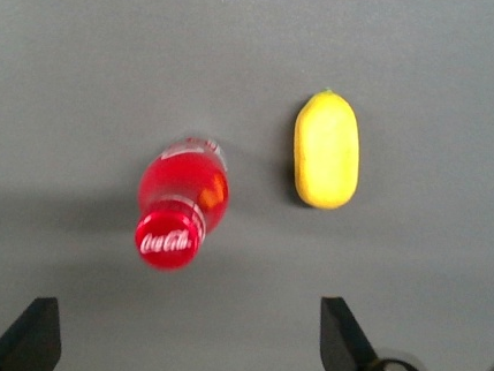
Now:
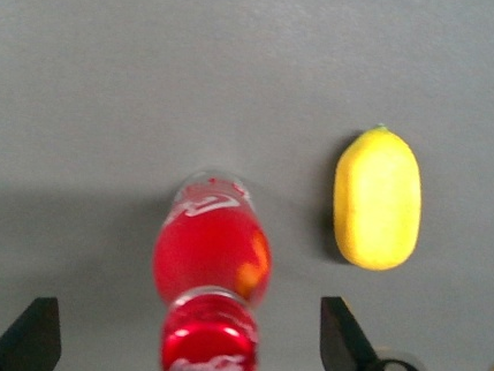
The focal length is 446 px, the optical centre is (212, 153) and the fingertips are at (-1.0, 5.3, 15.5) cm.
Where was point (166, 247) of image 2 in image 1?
[146, 180]
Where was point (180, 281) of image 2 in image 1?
[152, 197]
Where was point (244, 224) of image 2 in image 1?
[207, 164]
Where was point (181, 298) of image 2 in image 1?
[152, 203]
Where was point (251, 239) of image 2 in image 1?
[212, 175]
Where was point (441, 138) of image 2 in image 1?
[383, 99]
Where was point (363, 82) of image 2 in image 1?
[314, 54]
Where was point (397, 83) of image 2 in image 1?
[343, 53]
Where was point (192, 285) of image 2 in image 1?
[160, 196]
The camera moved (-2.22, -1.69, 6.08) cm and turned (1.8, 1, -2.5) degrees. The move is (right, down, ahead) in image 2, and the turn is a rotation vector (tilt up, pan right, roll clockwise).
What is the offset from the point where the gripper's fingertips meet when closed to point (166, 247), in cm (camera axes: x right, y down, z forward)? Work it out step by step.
Match in image 1: (146, 180)
Lens distortion: small
Corrected for the turn = (146, 180) rotated by (-1.8, -1, 2.5) degrees = (136, 191)
Shift in y = 191 - 247 = -56 px
Pixels from centre = 191 - 153 = 38 px
Depth = (focal length × move down - pixels from centre × move ahead) / shift = (446 × (-1.69) - 38 × 6.08) / (-56) = (-753.74 - 231.04) / (-56) = -984.78 / (-56) = 17.6 cm
Right of the camera = (x - centre x) × depth / focal length = (166 - 212) × 17.6 / 446 = -1.8 cm
Down from the camera = (y - centre y) × depth / focal length = (247 - 153) × 17.6 / 446 = 3.7 cm
From the fingertips = (right, down, depth) - fingertips = (-1.8, 3.7, 17.6) - (-1.0, 5.3, 15.5) = (-0.8, -1.6, 2.1) cm
Would closing now pinch that exact spot? no
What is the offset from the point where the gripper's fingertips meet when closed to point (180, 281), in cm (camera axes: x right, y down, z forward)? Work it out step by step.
Match in image 1: (152, 197)
Lens distortion: small
Corrected for the turn = (152, 197) rotated by (-1.8, -1, 2.5) degrees = (142, 208)
Shift in y = 208 - 281 = -73 px
Pixels from centre = 208 - 153 = 55 px
Depth = (focal length × move down - pixels from centre × move ahead) / shift = (446 × (-1.69) - 55 × 6.08) / (-73) = (-753.74 - 334.4) / (-73) = -1088.14 / (-73) = 14.9 cm
Right of the camera = (x - centre x) × depth / focal length = (180 - 212) × 14.9 / 446 = -1.1 cm
Down from the camera = (y - centre y) × depth / focal length = (281 - 153) × 14.9 / 446 = 4.3 cm
From the fingertips = (right, down, depth) - fingertips = (-1.1, 4.3, 14.9) - (-1.0, 5.3, 15.5) = (-0.1, -1.0, -0.6) cm
Would closing now pinch that exact spot? maybe
